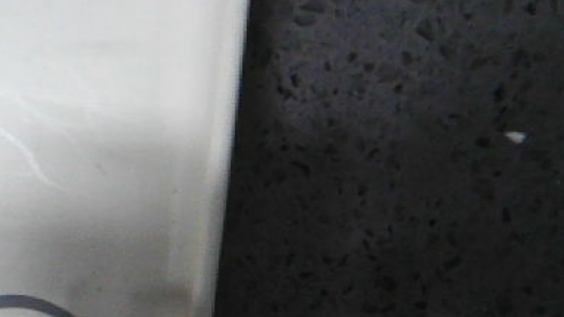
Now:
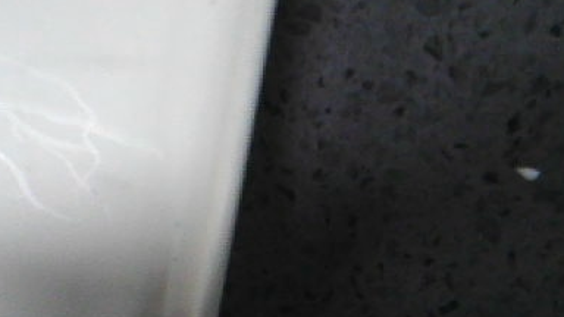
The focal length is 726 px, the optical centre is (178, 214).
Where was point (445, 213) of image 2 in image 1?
[444, 177]
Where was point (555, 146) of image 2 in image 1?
[537, 111]
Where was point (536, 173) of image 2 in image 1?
[523, 136]
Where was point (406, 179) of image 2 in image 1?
[407, 149]
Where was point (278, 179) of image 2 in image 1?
[293, 156]
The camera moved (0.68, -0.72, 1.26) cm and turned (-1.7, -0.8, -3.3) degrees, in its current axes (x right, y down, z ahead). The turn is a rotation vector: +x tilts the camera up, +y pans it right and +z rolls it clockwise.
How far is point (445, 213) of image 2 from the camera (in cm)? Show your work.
Match in image 1: (444, 177)
Lens distortion: small
With the camera's turn undone = (444, 177) rotated by (1.7, 0.8, 3.3) degrees = (458, 171)
Disparity in y = 171 - 213 = -42 px
Pixels from centre = 171 - 214 = -43 px
Depth = (focal length * move down - pixels from centre * move ahead) / disparity = (726 * (-0.72) - (-43) * 1.26) / (-42) = (-522.72 - (-54.18)) / (-42) = -468.54 / (-42) = 11.2 cm
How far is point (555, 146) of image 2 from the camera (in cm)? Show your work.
Match in image 1: (537, 111)
Lens distortion: small
With the camera's turn undone = (537, 111) rotated by (1.7, 0.8, 3.3) degrees = (557, 110)
Disparity in y = 110 - 146 = -36 px
Pixels from centre = 110 - 214 = -104 px
Depth = (focal length * move down - pixels from centre * move ahead) / disparity = (726 * (-0.72) - (-104) * 1.26) / (-36) = (-522.72 - (-131.04)) / (-36) = -391.68 / (-36) = 10.9 cm
